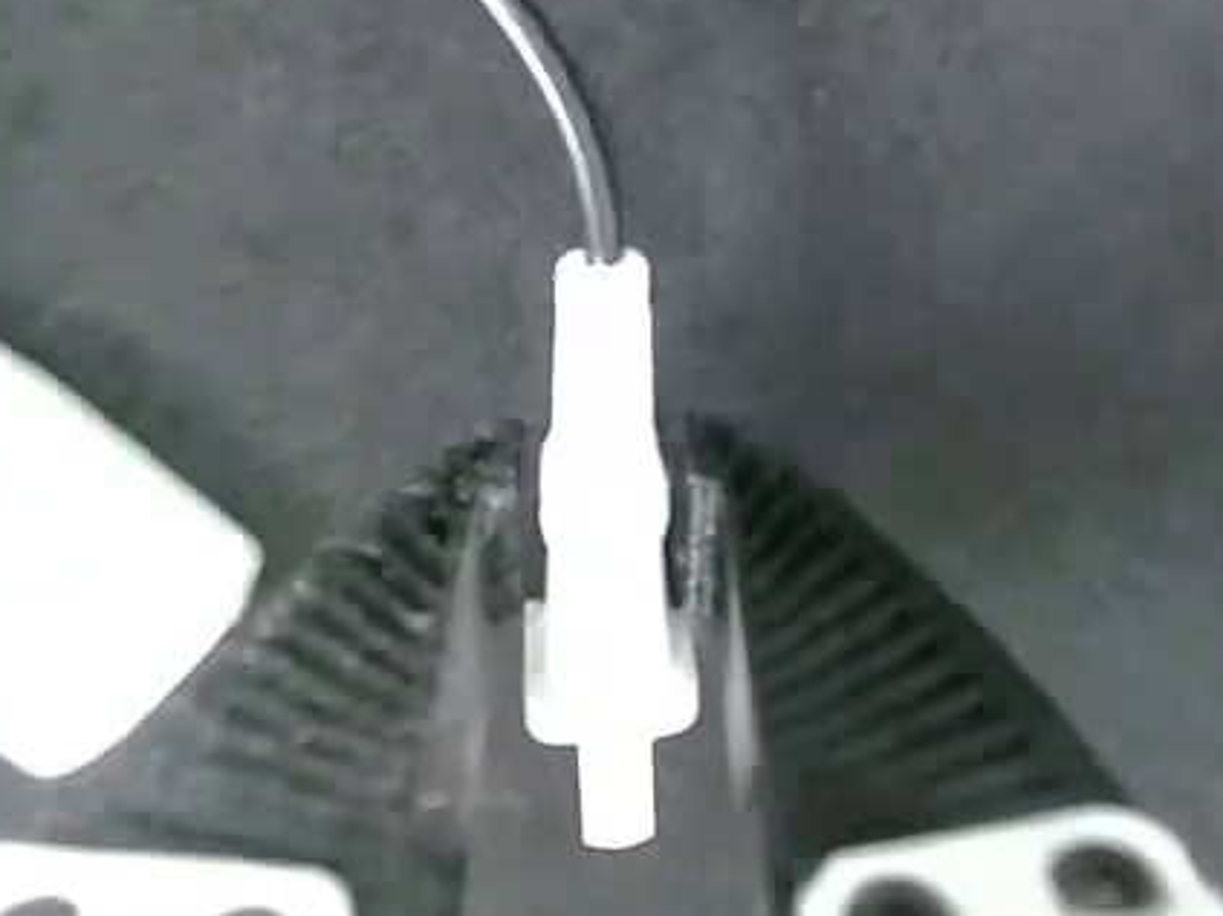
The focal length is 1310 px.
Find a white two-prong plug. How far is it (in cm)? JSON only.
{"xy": [611, 677], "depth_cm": 12.1}
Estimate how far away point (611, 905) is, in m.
0.184
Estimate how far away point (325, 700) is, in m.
0.093
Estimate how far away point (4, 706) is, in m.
0.147
